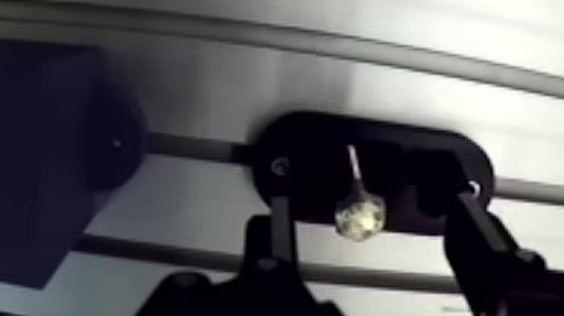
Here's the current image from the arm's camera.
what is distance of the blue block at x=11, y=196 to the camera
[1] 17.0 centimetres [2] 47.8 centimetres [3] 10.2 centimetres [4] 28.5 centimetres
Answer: 1
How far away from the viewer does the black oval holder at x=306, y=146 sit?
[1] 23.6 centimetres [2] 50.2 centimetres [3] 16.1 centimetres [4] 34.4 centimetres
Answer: 1
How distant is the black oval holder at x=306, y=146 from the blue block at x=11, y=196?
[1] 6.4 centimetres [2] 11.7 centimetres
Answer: 2
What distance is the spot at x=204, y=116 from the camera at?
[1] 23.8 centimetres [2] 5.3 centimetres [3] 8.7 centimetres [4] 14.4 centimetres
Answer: 1
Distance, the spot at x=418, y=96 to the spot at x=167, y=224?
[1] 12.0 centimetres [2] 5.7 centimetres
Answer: 1
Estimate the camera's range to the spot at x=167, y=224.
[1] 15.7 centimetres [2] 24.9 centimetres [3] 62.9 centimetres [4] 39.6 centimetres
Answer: 2
